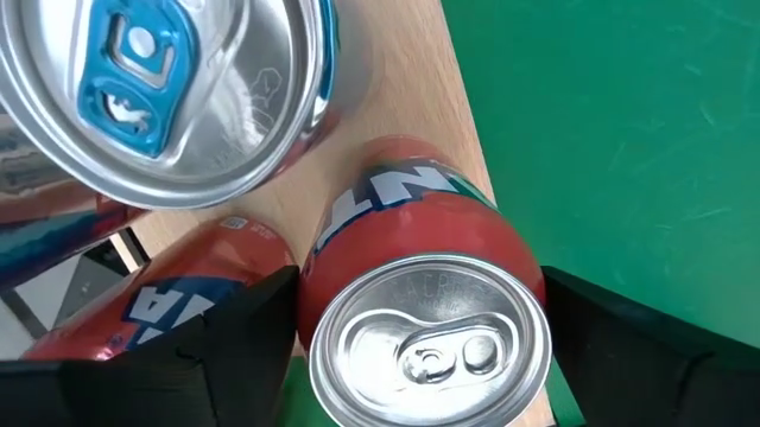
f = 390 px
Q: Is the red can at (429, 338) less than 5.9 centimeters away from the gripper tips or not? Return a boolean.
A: true
